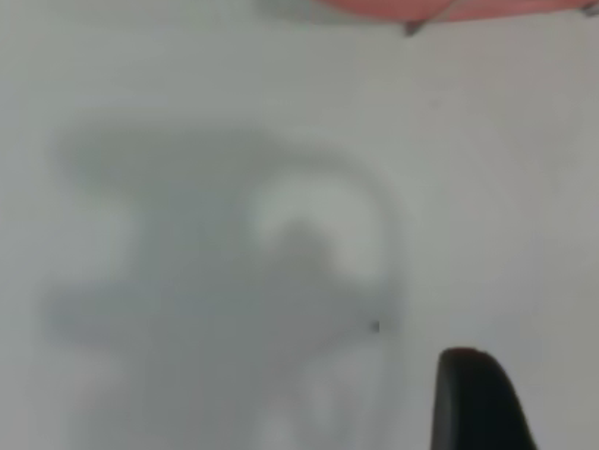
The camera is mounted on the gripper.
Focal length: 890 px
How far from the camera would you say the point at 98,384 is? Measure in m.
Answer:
0.335 meters from the camera.
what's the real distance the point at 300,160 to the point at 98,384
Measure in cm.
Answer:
Around 11.3 centimeters.
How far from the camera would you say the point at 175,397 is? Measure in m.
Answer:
Somewhere near 0.336 meters.
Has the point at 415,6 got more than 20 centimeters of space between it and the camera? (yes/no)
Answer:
yes
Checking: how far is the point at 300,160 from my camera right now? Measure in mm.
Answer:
333 millimeters, roughly.
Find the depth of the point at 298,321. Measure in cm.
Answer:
The camera is 33.6 centimeters from the point at 298,321.
